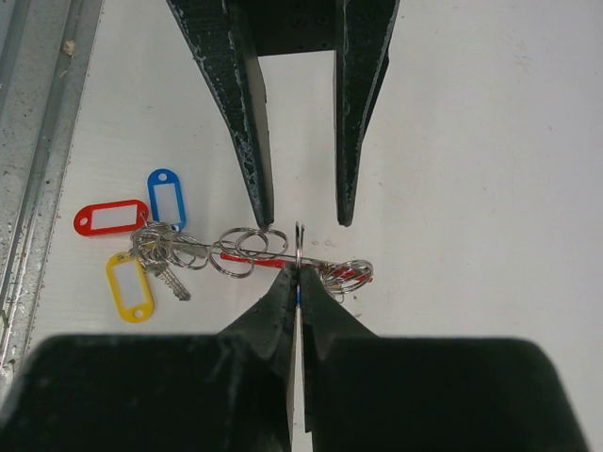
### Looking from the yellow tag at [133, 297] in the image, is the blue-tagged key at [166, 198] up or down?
up

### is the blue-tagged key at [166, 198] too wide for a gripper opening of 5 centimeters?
no

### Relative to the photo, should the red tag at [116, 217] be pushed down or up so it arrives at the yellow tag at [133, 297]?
down

